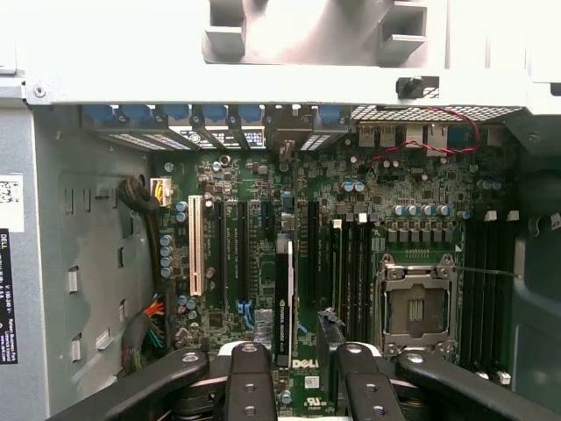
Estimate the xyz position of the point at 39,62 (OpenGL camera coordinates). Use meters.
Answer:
(-0.104, 0.066, -0.148)

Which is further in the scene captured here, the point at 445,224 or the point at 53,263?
the point at 445,224

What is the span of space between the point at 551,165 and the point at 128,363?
0.352 metres

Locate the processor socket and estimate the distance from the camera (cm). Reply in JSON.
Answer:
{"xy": [415, 307], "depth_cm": 31.3}

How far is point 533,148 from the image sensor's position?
0.834 feet

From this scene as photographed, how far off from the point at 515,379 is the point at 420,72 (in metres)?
0.311

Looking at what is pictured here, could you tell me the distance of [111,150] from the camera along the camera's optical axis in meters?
0.229

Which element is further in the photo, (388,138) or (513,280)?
(513,280)

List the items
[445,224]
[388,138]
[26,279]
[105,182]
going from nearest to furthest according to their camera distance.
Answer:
[26,279] → [105,182] → [388,138] → [445,224]

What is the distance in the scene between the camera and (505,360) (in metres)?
0.317

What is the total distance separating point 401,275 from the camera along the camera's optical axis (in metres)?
0.309

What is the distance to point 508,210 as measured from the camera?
308 millimetres

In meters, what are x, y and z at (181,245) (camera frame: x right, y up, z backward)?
(-0.087, -0.027, -0.304)

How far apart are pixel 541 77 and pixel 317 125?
0.367ft

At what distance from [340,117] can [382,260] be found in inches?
6.39

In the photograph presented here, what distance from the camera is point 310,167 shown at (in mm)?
304

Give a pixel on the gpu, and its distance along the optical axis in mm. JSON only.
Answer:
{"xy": [283, 298], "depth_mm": 236}

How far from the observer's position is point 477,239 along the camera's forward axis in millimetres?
311

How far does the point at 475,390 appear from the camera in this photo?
0.084 metres

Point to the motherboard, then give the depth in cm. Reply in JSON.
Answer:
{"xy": [262, 203], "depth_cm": 30.2}
